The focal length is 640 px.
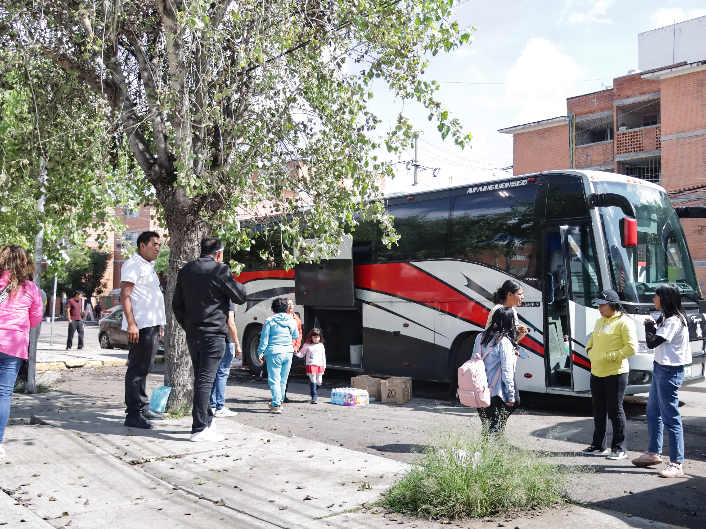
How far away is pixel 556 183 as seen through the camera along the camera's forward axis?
936 centimetres

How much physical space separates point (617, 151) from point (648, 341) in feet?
102

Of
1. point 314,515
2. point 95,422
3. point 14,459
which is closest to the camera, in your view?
point 314,515

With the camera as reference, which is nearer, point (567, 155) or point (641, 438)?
point (641, 438)

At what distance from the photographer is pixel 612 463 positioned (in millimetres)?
6065

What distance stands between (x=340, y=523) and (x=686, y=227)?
30.2 metres

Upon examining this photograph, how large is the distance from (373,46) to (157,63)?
2791 mm

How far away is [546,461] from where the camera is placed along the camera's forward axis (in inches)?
194

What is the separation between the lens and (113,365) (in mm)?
15600

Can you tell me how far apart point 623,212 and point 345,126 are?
4064 millimetres

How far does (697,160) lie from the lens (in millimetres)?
30391

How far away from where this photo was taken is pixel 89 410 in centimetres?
804

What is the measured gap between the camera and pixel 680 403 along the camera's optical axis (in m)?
9.72

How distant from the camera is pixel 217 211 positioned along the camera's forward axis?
7928 millimetres

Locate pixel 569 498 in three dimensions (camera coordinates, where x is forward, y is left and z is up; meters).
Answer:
(4.81, -1.62, -1.75)

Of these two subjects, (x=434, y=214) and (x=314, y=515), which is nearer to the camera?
(x=314, y=515)

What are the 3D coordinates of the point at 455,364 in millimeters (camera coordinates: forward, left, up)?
(10613, -1700, -1651)

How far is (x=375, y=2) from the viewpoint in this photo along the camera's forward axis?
7208mm

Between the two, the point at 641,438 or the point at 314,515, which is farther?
the point at 641,438

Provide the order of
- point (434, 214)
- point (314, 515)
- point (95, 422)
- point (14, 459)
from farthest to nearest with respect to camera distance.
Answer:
point (434, 214), point (95, 422), point (14, 459), point (314, 515)

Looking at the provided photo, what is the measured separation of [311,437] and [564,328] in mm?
4035

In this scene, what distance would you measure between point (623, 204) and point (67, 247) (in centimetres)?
1075

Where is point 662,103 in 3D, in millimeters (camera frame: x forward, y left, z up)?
(31751, -15227, 7909)
